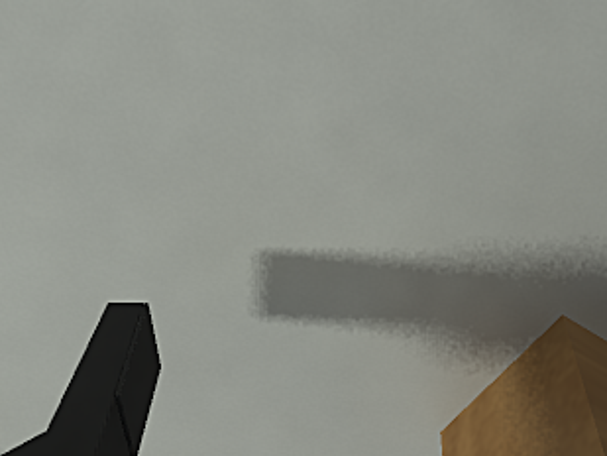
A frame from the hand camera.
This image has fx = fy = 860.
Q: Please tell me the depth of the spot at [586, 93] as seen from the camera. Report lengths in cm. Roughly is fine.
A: It's roughly 13cm from the lens.
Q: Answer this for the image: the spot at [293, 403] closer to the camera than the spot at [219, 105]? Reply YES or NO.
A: NO
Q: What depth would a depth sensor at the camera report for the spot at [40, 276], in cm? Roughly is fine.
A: 15cm or so.
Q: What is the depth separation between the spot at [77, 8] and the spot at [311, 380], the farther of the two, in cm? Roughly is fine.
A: 4cm behind.
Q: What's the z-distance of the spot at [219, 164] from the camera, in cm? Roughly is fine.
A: It's 14cm away.
